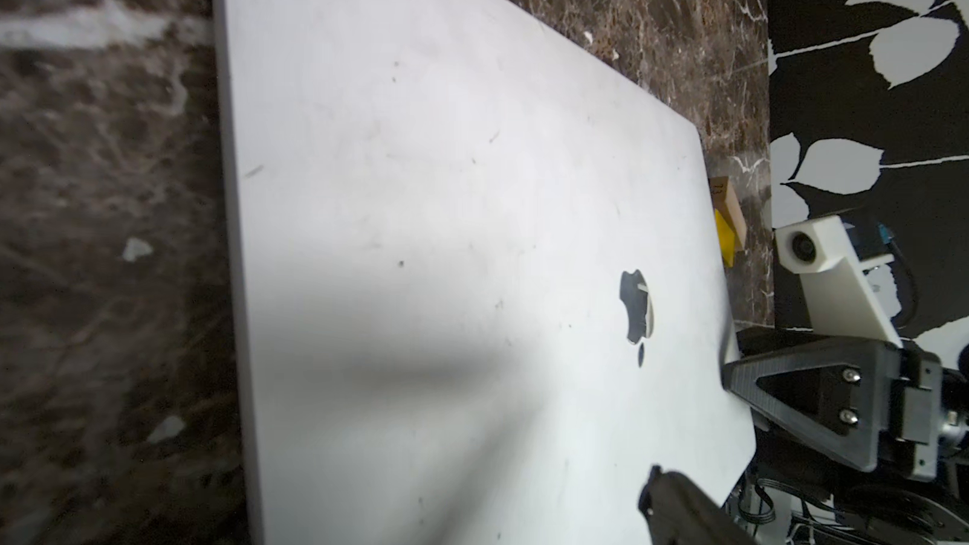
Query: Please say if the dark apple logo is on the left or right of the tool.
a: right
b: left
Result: a
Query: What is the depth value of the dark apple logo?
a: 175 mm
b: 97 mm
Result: a
